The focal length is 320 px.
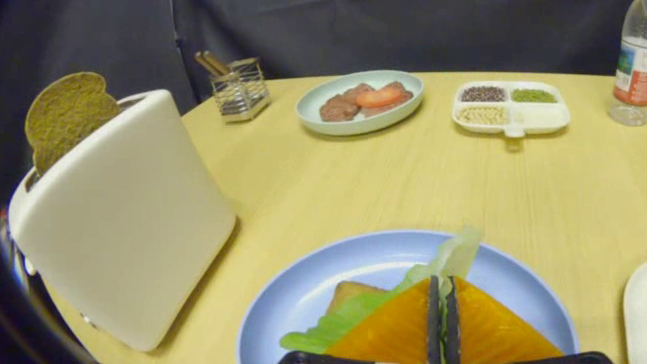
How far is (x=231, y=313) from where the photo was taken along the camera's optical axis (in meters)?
0.241

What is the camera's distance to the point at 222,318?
0.782ft

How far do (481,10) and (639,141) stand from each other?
0.491 m

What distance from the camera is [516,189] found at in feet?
0.857

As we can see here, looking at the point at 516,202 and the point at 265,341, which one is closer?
the point at 265,341

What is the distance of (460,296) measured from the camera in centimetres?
11.7

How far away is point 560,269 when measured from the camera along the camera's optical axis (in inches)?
6.97

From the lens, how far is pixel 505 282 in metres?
0.175

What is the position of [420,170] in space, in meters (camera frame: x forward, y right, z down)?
(0.330, 0.104, -0.014)

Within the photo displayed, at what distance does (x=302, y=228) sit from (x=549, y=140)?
1.005 feet

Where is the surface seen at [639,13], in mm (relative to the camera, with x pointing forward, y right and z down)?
(181, 354, -233)

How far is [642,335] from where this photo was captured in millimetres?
100

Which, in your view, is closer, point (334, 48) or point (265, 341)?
point (265, 341)

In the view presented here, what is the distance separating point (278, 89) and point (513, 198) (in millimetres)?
607

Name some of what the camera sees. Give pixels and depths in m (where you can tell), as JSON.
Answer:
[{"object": "water bottle", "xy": [640, 55]}, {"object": "white toaster", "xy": [126, 224]}, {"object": "blue plate", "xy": [309, 288], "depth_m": 0.231}, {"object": "pale wooden bench", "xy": [566, 194], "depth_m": 0.232}]

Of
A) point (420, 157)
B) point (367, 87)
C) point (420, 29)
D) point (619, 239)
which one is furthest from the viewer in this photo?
point (420, 29)

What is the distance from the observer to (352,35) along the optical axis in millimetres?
702

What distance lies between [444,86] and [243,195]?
1.332 feet
